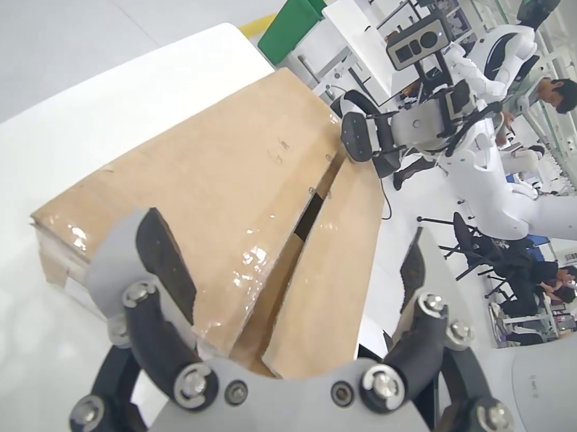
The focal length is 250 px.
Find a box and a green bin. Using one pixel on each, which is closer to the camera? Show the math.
Box: at (267, 209), depth ≈ 20.4 cm
Green bin: at (300, 13), depth ≈ 152.0 cm
Depths: 20.4 < 152.0
Closer to the camera: box
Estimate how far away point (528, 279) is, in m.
2.992
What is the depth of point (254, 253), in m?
0.180
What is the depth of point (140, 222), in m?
0.091
